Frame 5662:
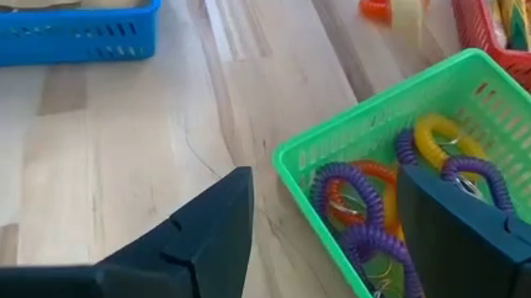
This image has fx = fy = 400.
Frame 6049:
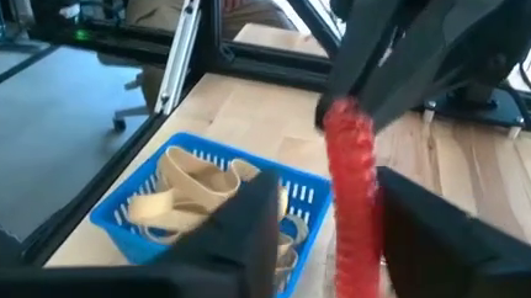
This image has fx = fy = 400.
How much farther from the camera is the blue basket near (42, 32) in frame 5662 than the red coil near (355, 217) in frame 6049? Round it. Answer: 16 cm
